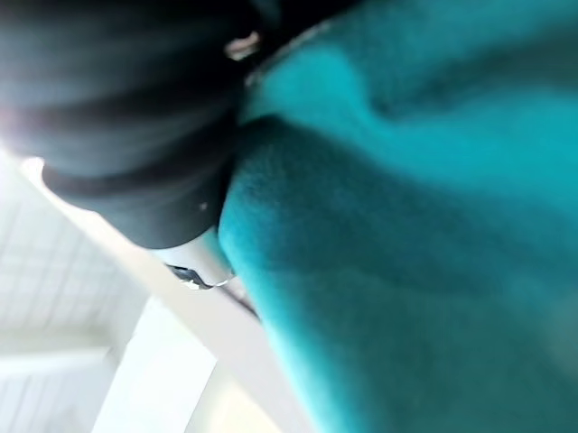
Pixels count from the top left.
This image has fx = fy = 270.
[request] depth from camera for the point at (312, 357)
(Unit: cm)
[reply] 6.9
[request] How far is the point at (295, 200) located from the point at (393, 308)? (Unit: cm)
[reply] 3.5
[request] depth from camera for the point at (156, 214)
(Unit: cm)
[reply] 7.4
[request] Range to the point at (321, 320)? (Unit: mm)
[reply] 68
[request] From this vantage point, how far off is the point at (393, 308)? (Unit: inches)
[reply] 2.6
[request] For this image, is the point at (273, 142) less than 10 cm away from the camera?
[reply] yes
